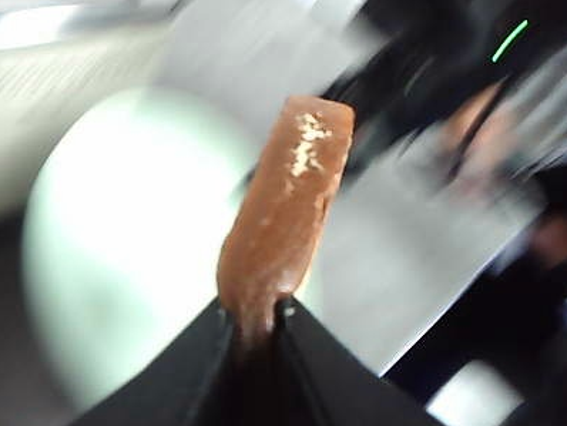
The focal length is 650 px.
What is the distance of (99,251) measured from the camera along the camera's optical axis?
1.483 ft

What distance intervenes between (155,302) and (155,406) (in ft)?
1.223

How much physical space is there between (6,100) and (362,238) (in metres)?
0.403

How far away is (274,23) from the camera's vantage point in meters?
0.897

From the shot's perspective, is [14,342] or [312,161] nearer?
[312,161]

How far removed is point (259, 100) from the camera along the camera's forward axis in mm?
747

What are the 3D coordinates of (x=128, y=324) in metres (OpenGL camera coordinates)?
(-0.103, -0.074, -0.430)

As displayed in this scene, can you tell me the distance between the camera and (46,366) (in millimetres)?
401

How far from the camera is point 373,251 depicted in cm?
66.5

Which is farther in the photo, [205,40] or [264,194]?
[205,40]

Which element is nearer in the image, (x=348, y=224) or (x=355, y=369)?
(x=355, y=369)

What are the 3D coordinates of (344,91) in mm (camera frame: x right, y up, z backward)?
(38, 76, -404)

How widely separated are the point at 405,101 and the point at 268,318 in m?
0.298

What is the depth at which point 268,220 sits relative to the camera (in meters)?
0.121

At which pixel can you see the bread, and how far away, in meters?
[287, 201], 0.123 meters

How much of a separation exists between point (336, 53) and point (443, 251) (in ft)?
1.166

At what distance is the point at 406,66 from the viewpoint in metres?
0.385

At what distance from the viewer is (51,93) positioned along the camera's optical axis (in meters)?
0.377
